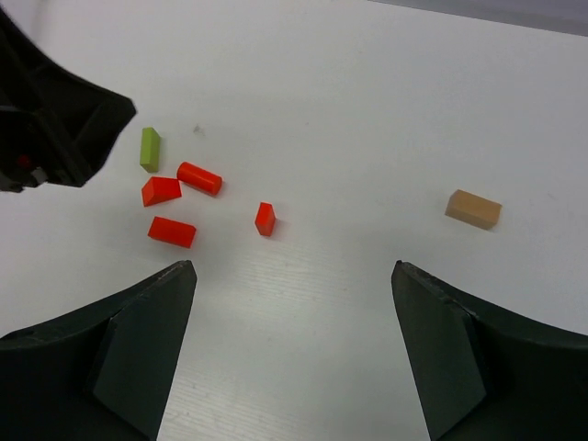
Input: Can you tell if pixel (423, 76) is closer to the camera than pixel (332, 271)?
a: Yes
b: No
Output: b: No
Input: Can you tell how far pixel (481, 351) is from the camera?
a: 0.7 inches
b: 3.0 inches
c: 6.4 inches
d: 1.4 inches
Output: b: 3.0 inches
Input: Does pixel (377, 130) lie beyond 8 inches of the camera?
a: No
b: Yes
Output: b: Yes
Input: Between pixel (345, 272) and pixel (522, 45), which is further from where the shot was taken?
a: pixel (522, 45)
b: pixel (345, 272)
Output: a: pixel (522, 45)
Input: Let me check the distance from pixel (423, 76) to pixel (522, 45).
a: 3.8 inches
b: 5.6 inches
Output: b: 5.6 inches
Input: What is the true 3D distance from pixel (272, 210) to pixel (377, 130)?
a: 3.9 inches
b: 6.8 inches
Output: b: 6.8 inches
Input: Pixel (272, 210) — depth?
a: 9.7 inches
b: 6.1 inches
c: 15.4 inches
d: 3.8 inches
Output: c: 15.4 inches
